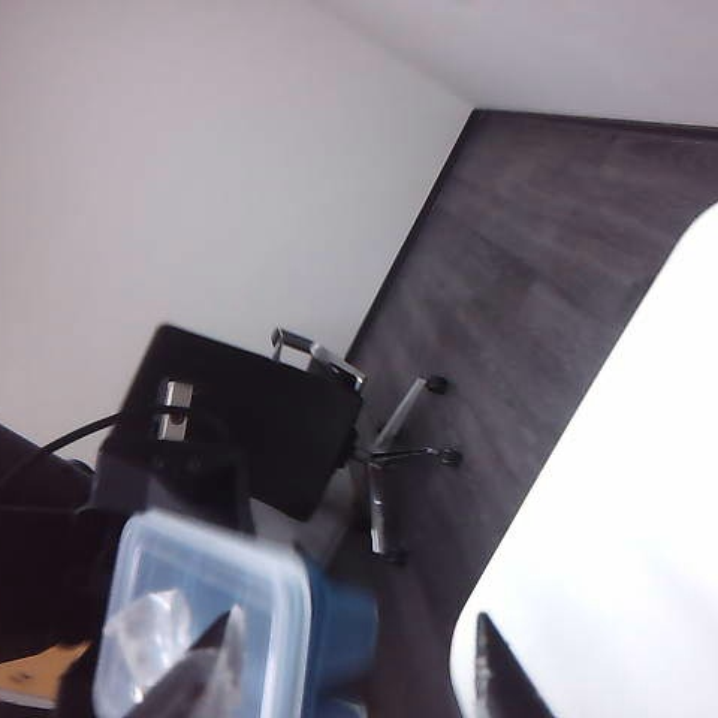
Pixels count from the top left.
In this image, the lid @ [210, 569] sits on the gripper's left.
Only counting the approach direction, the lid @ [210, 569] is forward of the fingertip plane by 6.7 cm.
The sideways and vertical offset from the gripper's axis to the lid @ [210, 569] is 5.0 cm to the left and 6.7 cm down.
